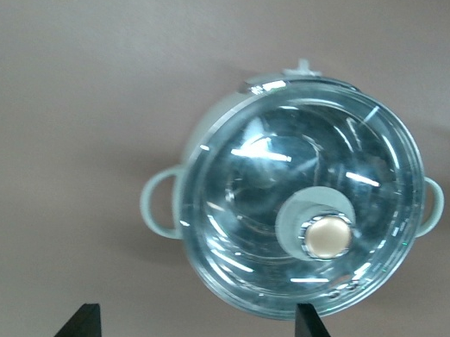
fingers -> the lid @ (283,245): lateral, vertical, depth in cm?
=> Right: 6.3 cm, then up: 0.1 cm, then forward: 11.8 cm
